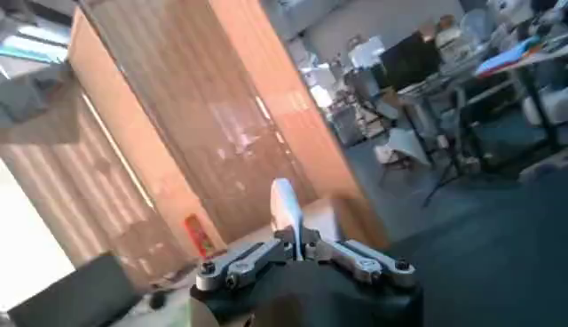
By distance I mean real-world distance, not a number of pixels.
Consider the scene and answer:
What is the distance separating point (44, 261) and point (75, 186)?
16.97 inches

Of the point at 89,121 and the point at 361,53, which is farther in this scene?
the point at 361,53

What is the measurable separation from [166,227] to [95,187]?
45.5 cm

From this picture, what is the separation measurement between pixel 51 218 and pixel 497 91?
4503mm

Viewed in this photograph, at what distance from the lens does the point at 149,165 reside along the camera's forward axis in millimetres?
1573

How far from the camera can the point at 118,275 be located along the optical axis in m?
1.176

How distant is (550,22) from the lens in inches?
86.53

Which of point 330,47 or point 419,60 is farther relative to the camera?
point 330,47

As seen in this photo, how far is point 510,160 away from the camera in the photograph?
223.1 centimetres

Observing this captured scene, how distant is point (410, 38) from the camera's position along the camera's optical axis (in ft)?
6.989

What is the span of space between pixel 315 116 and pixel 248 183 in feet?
1.905

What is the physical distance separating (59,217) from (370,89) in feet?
9.297

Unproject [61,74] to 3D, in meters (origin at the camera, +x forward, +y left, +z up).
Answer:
(1.609, 1.217, 0.495)

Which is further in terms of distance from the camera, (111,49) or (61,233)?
(61,233)

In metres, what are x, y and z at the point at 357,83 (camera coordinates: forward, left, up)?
(3.164, -0.818, 0.871)

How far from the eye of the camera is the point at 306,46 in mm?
6272

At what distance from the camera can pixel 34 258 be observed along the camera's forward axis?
1.559 metres

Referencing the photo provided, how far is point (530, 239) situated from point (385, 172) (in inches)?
134.74

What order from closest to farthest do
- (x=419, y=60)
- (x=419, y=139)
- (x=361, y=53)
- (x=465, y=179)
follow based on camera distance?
1. (x=419, y=60)
2. (x=465, y=179)
3. (x=419, y=139)
4. (x=361, y=53)

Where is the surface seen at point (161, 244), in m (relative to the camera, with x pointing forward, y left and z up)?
(1.712, 0.707, -0.474)

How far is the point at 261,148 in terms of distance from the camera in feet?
4.715

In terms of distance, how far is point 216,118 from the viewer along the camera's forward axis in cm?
140.1

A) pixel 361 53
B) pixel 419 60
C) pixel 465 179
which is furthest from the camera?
pixel 361 53
